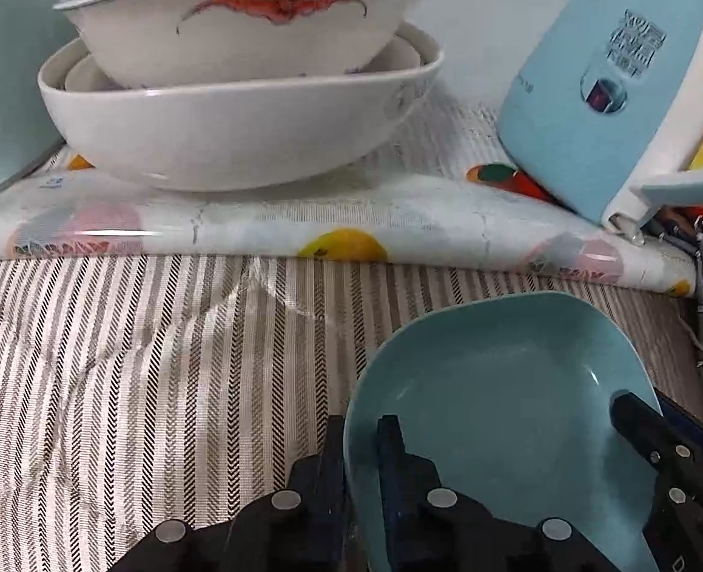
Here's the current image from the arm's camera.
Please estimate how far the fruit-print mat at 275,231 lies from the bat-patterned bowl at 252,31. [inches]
~3.1 inches
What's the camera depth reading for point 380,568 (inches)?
~3.3 inches
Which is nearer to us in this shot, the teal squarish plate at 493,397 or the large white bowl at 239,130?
the large white bowl
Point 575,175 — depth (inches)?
~7.9 inches
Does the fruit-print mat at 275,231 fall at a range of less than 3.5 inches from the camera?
no
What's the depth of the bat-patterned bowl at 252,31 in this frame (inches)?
~3.7 inches
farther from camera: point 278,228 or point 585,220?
point 585,220
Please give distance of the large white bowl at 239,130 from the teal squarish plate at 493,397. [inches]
~5.2 inches
